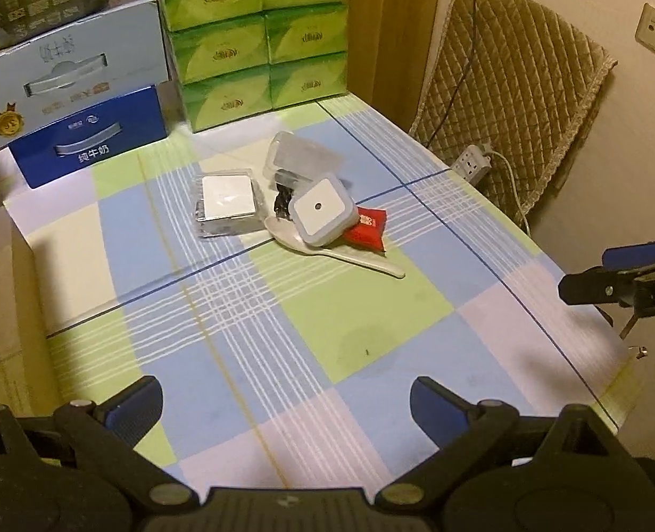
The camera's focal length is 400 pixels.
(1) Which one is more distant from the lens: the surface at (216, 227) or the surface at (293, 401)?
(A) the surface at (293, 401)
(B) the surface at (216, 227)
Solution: B
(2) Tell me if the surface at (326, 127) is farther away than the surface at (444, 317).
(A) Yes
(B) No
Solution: A
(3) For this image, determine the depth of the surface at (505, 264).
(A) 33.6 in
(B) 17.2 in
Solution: B
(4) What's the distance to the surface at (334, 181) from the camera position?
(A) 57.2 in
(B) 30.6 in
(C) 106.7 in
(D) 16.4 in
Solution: D
